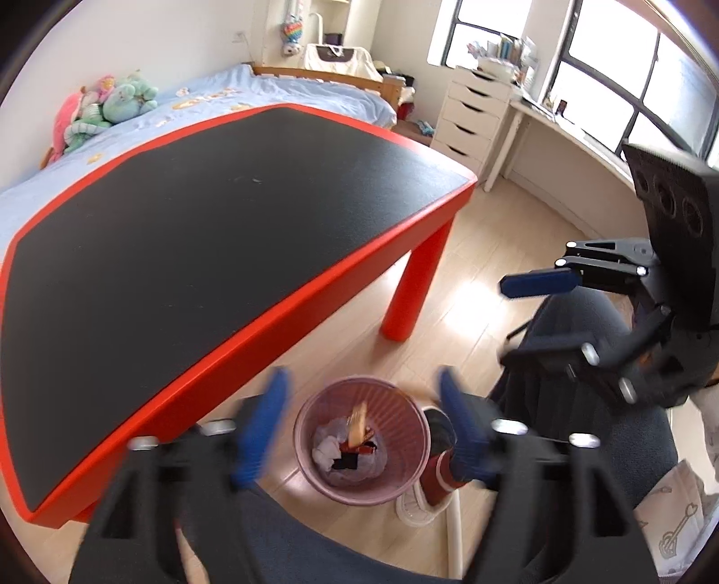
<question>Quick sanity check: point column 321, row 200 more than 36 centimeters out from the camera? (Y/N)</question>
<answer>N.</answer>
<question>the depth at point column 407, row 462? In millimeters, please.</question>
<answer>Its depth is about 427 millimeters.</answer>
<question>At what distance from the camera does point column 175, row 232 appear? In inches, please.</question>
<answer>It's 8.2 inches away.</answer>
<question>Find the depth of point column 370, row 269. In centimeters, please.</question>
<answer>Close to 23.9 centimeters.</answer>
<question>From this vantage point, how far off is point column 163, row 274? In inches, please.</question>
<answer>Roughly 7.0 inches from the viewpoint.</answer>
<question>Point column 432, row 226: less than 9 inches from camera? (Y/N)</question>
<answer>N.</answer>
